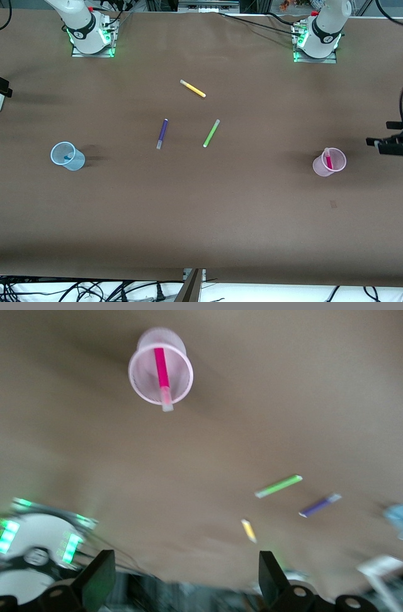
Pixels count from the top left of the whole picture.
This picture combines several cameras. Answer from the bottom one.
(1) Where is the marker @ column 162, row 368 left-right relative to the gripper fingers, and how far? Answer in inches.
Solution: With respect to the gripper tips, the lateral displacement of the marker @ column 162, row 368 is 2.1 in left.
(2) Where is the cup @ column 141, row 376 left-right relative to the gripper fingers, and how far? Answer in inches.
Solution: With respect to the gripper tips, the lateral displacement of the cup @ column 141, row 376 is 3.5 in left.
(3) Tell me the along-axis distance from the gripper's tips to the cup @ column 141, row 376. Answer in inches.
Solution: The forward distance from the fingertips along the gripper's pointing direction to the cup @ column 141, row 376 is 9.6 in.
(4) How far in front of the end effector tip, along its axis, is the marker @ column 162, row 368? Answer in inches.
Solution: The forward offset of the marker @ column 162, row 368 from the gripper's fingertips along the gripper's pointing direction is 9.2 in.
